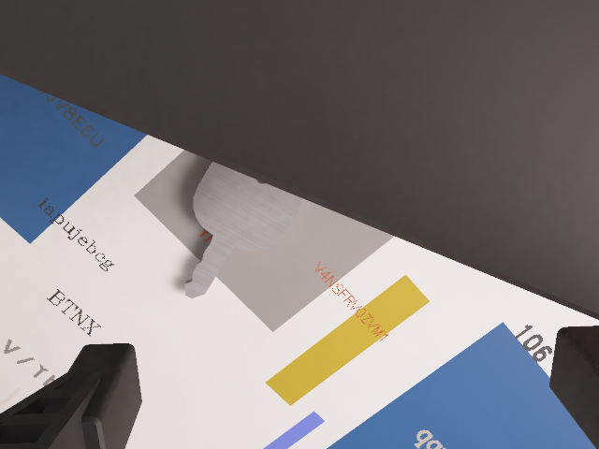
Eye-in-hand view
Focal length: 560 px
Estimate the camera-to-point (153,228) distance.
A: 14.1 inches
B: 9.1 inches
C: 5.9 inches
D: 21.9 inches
C: 5.9 inches
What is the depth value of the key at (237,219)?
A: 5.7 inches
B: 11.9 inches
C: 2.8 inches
A: 5.7 inches
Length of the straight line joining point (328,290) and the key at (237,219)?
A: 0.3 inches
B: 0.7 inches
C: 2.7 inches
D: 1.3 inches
D: 1.3 inches
